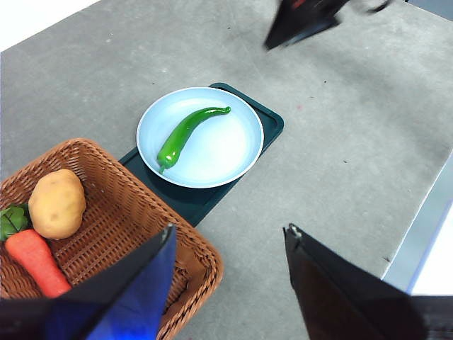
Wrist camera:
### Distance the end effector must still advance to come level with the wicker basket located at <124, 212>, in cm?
Close to 29 centimeters.

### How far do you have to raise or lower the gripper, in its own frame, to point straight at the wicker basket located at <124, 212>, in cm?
You'd move 14 centimeters down.

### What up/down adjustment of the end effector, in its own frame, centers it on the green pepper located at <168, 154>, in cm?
Move 8 centimeters down.

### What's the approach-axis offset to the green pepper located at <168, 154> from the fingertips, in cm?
Approx. 36 centimeters.

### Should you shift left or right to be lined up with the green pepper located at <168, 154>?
My answer: left.

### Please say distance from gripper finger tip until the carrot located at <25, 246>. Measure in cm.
My estimate: 36 centimeters.

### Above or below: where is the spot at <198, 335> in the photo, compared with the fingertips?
The spot at <198, 335> appears below the fingertips in the photo.

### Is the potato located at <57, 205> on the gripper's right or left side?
For the potato located at <57, 205>, it's left.

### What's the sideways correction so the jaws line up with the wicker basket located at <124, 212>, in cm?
Around 15 centimeters to the left.

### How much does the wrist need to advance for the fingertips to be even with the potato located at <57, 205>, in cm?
25 centimeters.

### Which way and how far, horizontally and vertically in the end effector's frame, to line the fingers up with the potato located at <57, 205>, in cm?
The gripper should go 21 centimeters to the left and 11 centimeters down.

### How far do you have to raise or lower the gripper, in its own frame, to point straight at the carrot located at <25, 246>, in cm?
It's 15 centimeters down.

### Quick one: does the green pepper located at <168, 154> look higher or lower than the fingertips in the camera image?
The green pepper located at <168, 154> is higher in the camera image.

